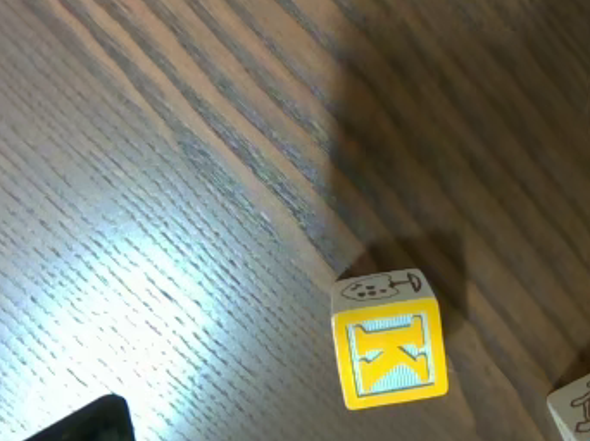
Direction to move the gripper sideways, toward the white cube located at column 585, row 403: right.
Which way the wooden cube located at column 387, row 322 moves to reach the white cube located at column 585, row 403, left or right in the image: right.
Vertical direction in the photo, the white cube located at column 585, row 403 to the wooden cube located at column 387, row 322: up.
